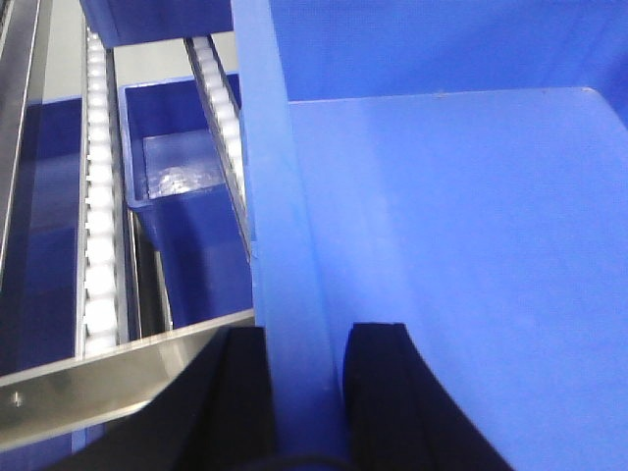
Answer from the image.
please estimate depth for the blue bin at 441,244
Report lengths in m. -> 0.307m
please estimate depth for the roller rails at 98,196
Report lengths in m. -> 0.483m
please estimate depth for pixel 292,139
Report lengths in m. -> 0.153m
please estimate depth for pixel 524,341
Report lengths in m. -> 0.275m
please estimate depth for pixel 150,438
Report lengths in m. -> 0.072m
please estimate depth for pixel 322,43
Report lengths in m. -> 0.353m
